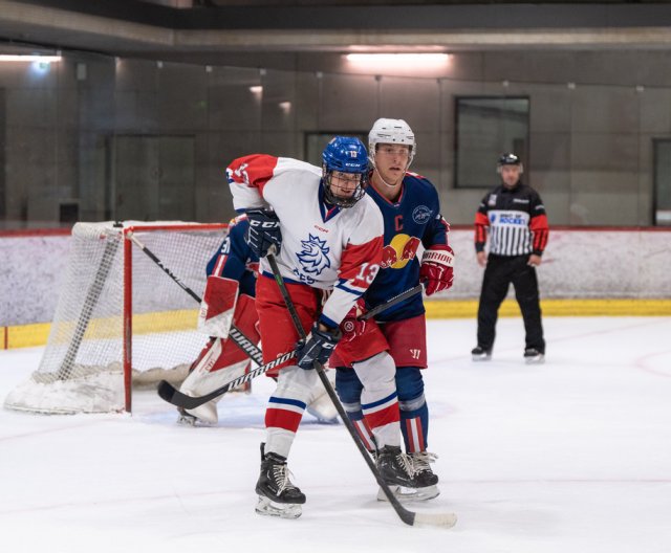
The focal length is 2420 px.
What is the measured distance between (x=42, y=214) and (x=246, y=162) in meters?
9.09

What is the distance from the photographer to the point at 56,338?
31.9ft

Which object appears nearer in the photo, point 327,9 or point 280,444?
point 280,444

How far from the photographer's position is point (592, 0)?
20.6 metres

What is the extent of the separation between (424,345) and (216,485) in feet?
2.49

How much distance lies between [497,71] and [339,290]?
16.0m

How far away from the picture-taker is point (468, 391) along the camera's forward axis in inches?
429

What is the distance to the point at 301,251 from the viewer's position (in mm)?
6320

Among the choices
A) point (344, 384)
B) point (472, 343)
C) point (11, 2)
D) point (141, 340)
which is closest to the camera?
point (344, 384)

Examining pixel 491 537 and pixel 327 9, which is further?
pixel 327 9

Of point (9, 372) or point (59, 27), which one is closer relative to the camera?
point (9, 372)

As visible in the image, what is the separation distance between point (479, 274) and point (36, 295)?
483 cm

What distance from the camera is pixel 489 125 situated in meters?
18.8

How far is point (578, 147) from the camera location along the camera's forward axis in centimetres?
1925

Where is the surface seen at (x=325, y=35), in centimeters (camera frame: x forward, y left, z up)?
(2097, 9, 209)

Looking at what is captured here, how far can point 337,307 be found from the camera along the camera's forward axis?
6207 mm

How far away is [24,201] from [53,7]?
3464 millimetres

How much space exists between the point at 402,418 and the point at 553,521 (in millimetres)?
752

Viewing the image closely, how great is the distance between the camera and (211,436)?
28.3ft

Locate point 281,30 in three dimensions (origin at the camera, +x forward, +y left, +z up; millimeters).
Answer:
(21109, 471, 2145)

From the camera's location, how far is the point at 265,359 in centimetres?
650

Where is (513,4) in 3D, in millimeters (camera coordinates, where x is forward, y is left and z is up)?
(20609, -1514, 2318)

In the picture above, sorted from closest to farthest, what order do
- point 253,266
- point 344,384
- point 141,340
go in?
point 344,384, point 253,266, point 141,340
